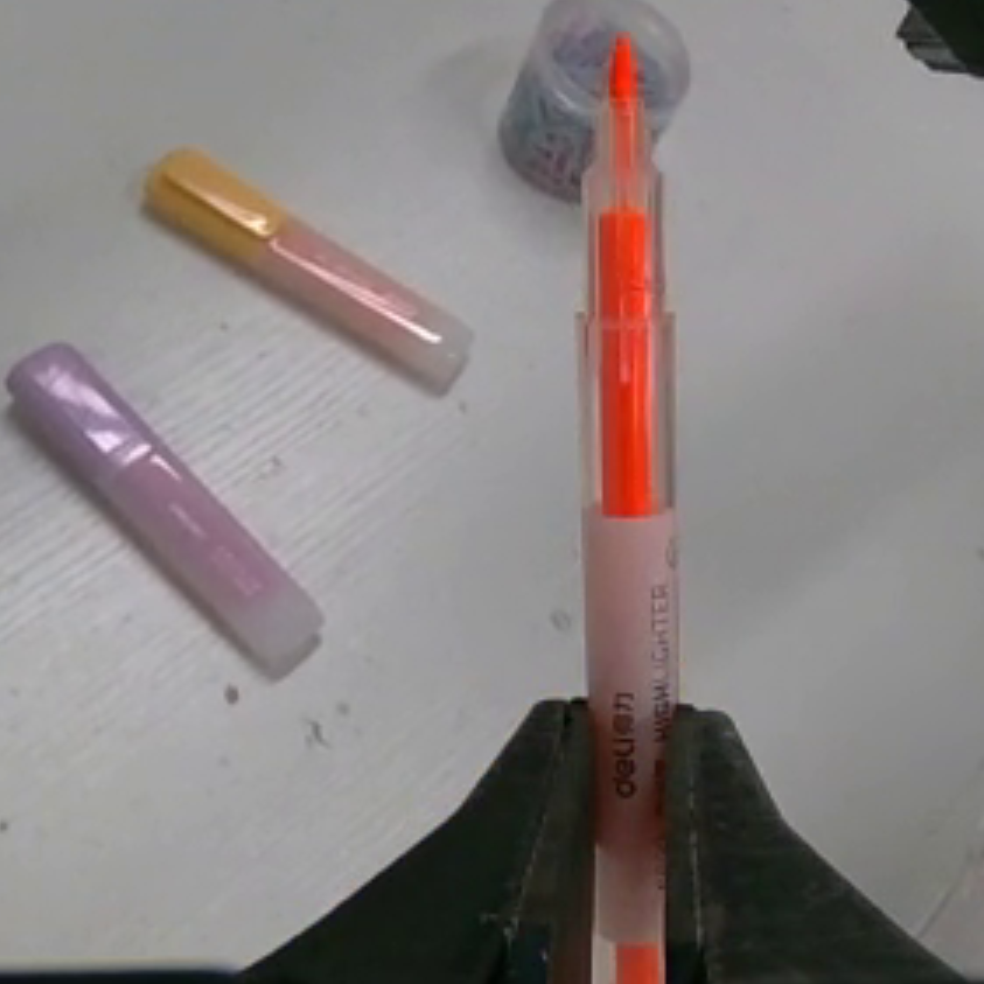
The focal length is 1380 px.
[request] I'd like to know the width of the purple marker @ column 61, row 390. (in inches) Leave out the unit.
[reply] 1.0
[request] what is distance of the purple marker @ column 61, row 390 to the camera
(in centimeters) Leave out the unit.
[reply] 40.6
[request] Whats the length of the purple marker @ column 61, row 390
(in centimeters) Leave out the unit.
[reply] 12.1
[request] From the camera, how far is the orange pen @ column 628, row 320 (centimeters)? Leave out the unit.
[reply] 13.2
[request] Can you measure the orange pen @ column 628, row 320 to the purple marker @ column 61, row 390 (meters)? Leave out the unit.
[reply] 0.331
